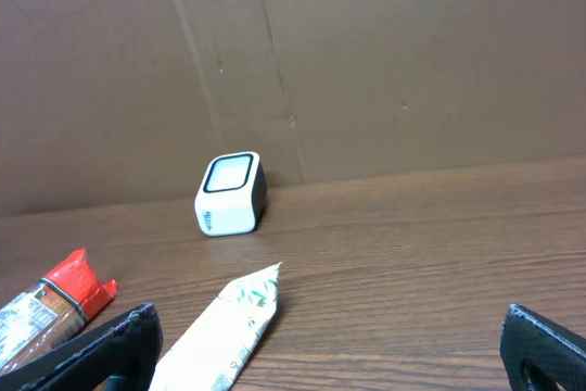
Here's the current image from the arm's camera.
Should the camera pan left to bring the pasta packet at (48, 313) to the centre of the shot?
a. no
b. yes
Answer: b.
Sorting detections by x descending, would the pasta packet at (48, 313) come after or before an object sitting exactly at the image centre?
a. after
b. before
Answer: a.
Could the gripper sweep through the whole left half of the photo and hit the pale green packet at (200, 365)?
a. yes
b. no
Answer: a.
To close up the packing gap between the gripper and the pale green packet at (200, 365), which direction should the pale green packet at (200, 365) be pushed, as seen from the camera, right or left?
a. right
b. left
Answer: a.
